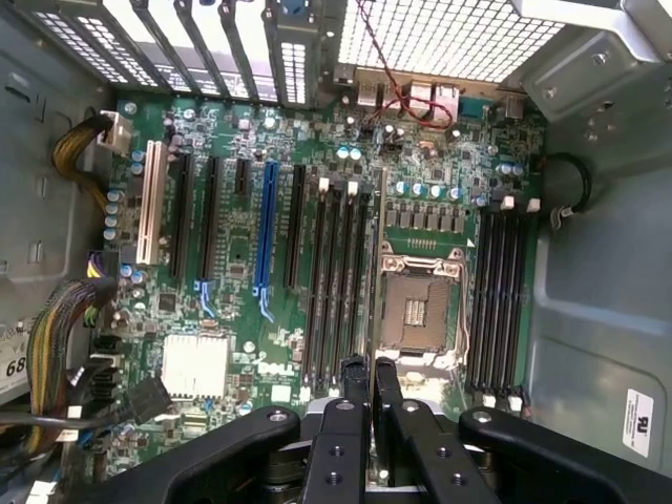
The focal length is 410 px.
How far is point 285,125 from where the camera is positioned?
306 mm

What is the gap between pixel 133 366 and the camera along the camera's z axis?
299mm

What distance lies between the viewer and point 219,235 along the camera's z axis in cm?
30.2

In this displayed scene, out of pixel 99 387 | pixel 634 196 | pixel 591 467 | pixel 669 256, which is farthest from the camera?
pixel 99 387

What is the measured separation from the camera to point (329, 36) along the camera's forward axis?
23.7 centimetres

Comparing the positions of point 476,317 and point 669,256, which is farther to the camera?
point 476,317

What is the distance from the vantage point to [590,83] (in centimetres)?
21.9

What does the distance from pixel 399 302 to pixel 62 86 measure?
0.852 feet

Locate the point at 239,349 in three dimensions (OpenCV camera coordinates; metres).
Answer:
(-0.070, 0.068, 0.304)

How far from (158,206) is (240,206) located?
0.188ft

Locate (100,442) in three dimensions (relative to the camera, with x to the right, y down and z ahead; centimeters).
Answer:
(-16.7, 13.2, 29.0)

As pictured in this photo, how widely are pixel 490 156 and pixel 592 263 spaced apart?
10.8 centimetres

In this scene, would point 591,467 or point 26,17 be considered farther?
point 26,17

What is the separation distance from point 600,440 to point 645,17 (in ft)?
0.721

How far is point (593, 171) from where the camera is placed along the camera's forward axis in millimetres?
264

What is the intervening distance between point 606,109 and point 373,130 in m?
0.141

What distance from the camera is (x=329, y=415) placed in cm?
10.8

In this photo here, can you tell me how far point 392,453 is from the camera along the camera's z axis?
0.106 metres

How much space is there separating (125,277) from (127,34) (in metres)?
0.158

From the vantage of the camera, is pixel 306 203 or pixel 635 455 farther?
pixel 306 203

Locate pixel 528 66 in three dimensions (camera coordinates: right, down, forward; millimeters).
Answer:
(119, -117, 251)

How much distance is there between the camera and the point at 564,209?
0.292 meters

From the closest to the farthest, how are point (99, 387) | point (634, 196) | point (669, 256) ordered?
point (669, 256) < point (634, 196) < point (99, 387)
